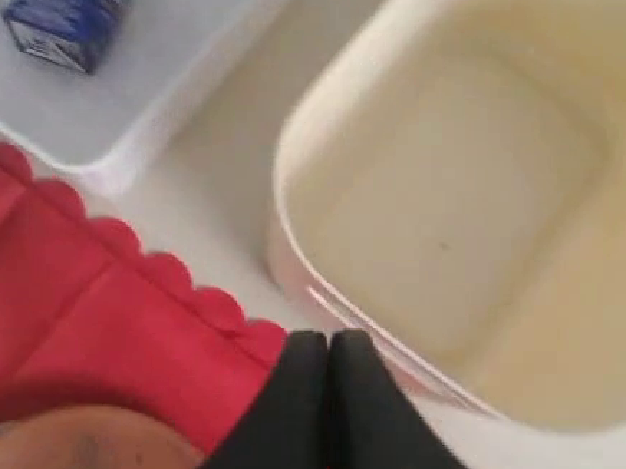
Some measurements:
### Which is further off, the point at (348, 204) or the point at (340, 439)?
the point at (348, 204)

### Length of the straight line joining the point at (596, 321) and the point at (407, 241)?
about 0.109 m

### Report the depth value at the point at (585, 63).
about 0.419 m

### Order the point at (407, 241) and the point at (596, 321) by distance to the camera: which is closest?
the point at (596, 321)

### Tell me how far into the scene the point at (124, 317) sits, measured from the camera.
about 0.371 m

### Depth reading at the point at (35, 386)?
about 0.358 m

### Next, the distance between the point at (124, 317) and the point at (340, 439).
about 0.295 m

